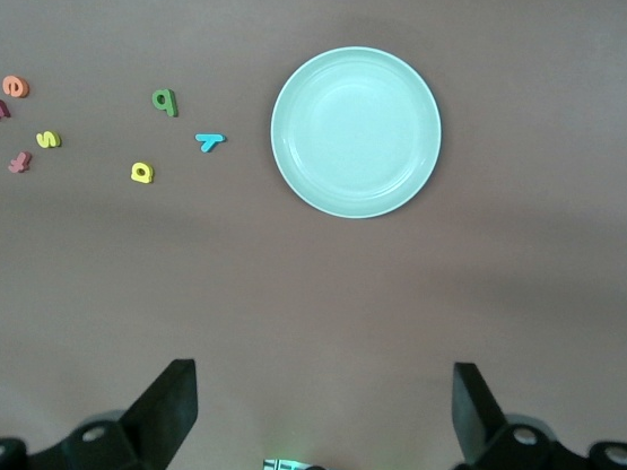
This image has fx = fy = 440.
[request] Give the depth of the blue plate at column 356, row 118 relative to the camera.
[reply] 52.5 cm
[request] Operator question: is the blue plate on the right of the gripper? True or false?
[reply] true
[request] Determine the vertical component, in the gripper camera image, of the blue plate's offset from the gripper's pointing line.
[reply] up: 13.1 cm
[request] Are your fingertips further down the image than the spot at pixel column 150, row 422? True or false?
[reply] false
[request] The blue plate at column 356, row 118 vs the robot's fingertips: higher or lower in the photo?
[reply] higher
